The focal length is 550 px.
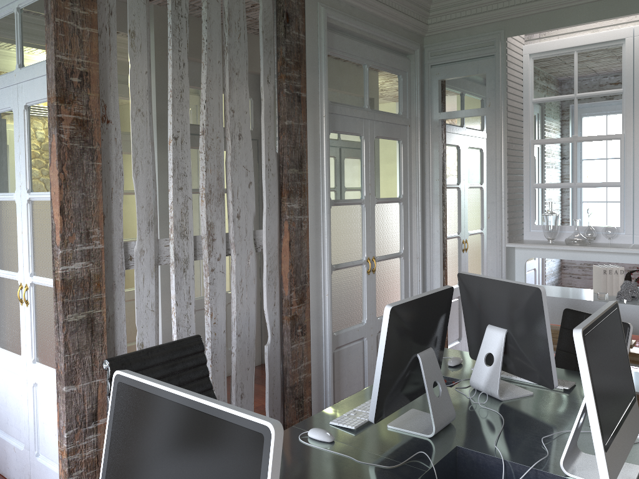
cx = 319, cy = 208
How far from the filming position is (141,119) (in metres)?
2.39

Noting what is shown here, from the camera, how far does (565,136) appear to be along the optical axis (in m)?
4.01

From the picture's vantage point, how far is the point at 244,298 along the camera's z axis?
2.88m

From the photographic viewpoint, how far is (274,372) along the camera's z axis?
306 centimetres

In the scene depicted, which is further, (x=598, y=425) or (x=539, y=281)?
(x=539, y=281)

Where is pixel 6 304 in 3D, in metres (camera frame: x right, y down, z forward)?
(-1.74, 0.53, 3.08)

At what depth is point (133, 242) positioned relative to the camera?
2.39 metres

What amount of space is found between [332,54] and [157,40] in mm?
1459

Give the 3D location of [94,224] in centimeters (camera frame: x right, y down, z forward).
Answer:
(-89, 6, 218)

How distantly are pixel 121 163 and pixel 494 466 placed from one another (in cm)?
181

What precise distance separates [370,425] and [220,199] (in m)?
1.30

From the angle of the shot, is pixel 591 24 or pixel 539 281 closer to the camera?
pixel 591 24

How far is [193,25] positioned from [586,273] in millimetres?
5692

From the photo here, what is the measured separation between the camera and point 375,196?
3877 millimetres

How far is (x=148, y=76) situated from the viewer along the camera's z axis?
243 cm

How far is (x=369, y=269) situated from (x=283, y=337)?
2.96 feet

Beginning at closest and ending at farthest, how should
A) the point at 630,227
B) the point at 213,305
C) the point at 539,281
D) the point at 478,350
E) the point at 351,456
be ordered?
the point at 351,456
the point at 478,350
the point at 213,305
the point at 630,227
the point at 539,281

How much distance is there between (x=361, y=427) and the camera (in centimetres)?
202

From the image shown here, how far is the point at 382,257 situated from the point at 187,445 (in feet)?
9.80

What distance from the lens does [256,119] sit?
16.6ft

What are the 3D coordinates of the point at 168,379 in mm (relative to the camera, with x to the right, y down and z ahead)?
(-572, 649, 2097)

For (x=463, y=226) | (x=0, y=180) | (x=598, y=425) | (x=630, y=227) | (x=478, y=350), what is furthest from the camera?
(x=463, y=226)

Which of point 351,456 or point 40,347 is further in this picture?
point 40,347
